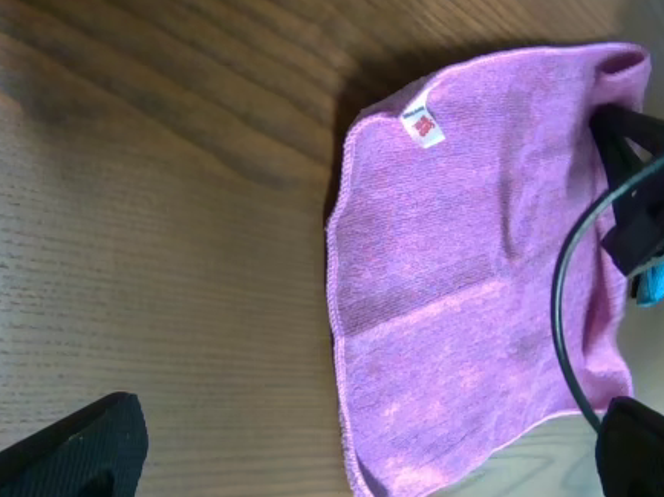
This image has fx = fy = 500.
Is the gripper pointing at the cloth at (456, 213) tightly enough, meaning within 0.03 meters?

no

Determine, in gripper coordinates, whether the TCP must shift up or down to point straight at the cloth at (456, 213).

down

